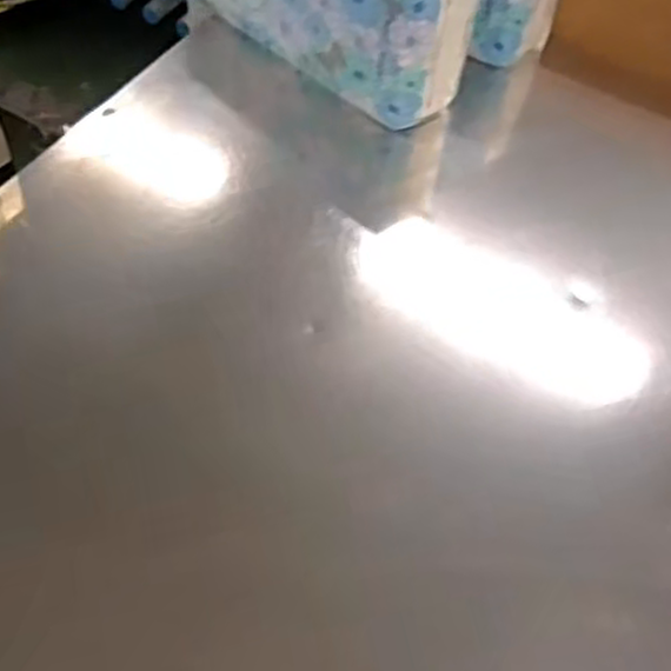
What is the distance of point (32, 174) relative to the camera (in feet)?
2.54

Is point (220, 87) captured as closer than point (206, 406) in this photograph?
No

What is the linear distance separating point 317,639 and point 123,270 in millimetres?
353

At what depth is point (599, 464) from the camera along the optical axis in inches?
32.20

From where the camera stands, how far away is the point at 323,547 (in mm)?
806

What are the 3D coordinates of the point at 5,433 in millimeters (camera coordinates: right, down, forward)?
(-267, 79, 728)

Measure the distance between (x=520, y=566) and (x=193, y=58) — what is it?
0.61 metres

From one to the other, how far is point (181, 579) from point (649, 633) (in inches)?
14.94

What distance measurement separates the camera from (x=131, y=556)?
0.76 m

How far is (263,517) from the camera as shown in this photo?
0.81m

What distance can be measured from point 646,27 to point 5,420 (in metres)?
0.68

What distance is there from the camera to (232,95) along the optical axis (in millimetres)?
972

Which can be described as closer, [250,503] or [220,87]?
[250,503]

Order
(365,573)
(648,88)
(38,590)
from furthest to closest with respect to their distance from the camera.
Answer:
(648,88) > (365,573) > (38,590)

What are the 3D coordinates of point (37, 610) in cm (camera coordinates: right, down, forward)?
(-23.3, 21.2, 71.9)

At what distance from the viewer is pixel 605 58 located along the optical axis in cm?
89.1

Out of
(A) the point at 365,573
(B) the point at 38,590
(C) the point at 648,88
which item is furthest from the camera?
(C) the point at 648,88

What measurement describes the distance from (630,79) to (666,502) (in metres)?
0.40

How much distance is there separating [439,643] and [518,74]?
54.7cm

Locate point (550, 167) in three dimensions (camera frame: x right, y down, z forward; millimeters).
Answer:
(226, -178, 955)

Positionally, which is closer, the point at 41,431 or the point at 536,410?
the point at 41,431

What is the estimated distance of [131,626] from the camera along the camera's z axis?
2.452 ft

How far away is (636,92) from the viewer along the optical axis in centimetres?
89.8
